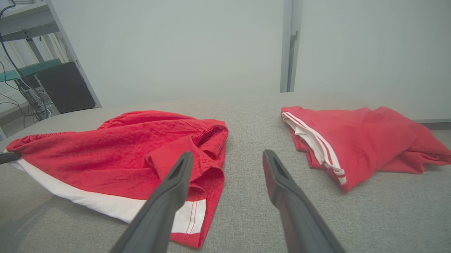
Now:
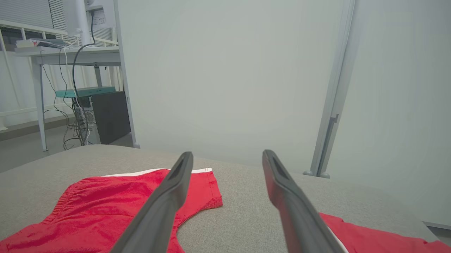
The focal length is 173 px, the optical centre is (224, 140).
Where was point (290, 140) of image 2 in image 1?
[257, 69]
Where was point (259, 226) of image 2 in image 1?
[234, 130]
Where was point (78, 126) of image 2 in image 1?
[35, 112]
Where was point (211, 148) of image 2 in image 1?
[183, 96]
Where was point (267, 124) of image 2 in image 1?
[232, 57]
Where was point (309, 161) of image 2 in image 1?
[278, 87]
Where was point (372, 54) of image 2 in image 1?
out of view
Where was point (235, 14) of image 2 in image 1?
out of view
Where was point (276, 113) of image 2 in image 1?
[238, 43]
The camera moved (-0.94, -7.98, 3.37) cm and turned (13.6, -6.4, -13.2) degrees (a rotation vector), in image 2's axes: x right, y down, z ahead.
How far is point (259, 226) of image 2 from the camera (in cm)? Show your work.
Same point in image 1: (234, 130)
Lens distortion: small
With the camera's turn undone = (234, 130) rotated by (-13.6, 6.4, 13.2) degrees = (251, 176)
Disparity in y = 176 - 226 = -50 px
Pixels from centre = 176 - 140 = 36 px
Depth = (focal length · move down - pixels from centre · move ahead) / disparity = (173 · (-7.98) - 36 · 3.37) / (-50) = (-1380.54 - 121.32) / (-50) = -1501.86 / (-50) = 30.0 cm
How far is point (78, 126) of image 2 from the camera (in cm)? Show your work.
Same point in image 1: (35, 112)
Lens distortion: too large to triangulate
Estimated depth ≈ 119.9 cm
